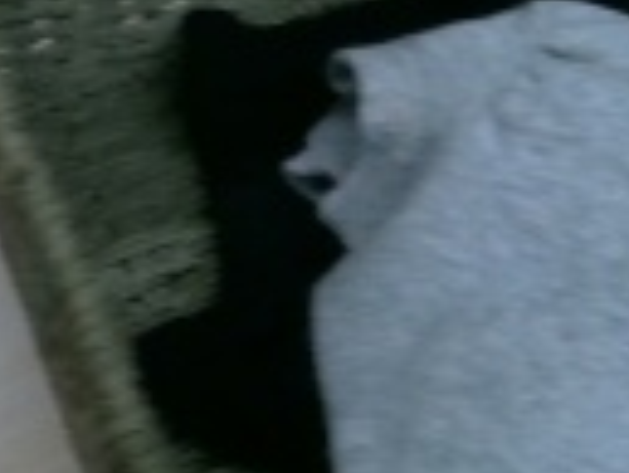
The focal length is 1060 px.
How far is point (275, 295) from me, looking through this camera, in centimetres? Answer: 23.8 cm
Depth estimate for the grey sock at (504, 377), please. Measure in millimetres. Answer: 217 mm
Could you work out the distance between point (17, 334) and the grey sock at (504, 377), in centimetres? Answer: 11.4 cm
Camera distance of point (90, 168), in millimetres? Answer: 265 mm
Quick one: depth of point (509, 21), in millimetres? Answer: 245 mm
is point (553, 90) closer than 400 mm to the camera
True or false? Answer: true
